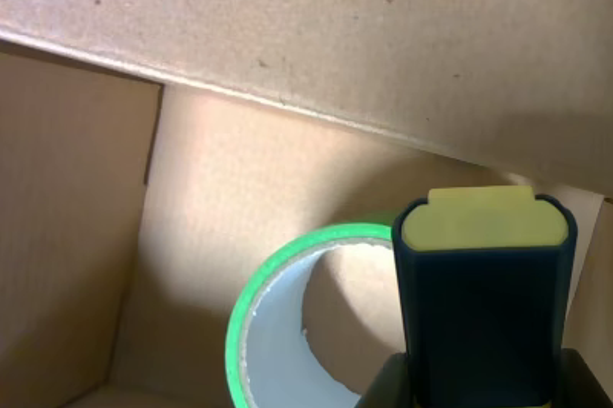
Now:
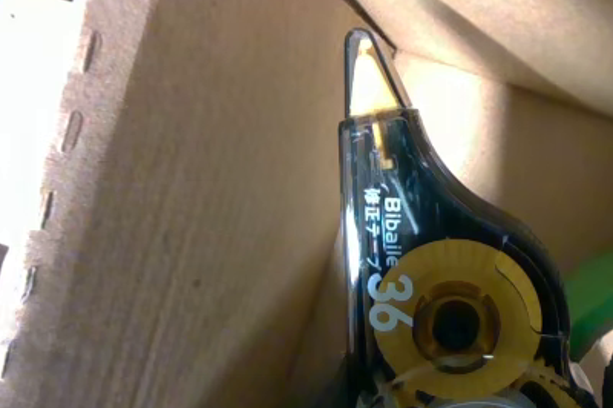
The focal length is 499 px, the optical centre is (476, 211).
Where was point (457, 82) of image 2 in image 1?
[212, 111]
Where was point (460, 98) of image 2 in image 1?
[217, 123]
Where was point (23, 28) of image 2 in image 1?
out of view
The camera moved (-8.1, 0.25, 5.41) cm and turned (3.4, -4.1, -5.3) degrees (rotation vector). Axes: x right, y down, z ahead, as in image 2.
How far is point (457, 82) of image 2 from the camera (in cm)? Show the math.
Same point in image 1: (212, 111)
Lens distortion: small
Corrected for the turn = (212, 111) rotated by (-3.4, 4.1, 5.3) degrees = (267, 123)
Disparity in x = 267 − 457 = -190 px
Pixels from centre = 267 − 476 = -209 px
Depth = (focal length × move right − pixels from centre × move ahead) ÷ disparity = (499 × (-8.1) − (-209) × 5.41) ÷ (-190) = (-4041.9 − (-1130.69)) ÷ (-190) = -2911.21 ÷ (-190) = 15.3 cm
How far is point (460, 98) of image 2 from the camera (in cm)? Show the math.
Same point in image 1: (217, 123)
Lens distortion: small
Corrected for the turn = (217, 123) rotated by (-3.4, 4.1, 5.3) degrees = (270, 135)
Disparity in x = 270 − 460 = -190 px
Pixels from centre = 270 − 476 = -206 px
Depth = (focal length × move right − pixels from centre × move ahead) ÷ disparity = (499 × (-8.1) − (-206) × 5.41) ÷ (-190) = (-4041.9 − (-1114.46)) ÷ (-190) = -2927.44 ÷ (-190) = 15.4 cm
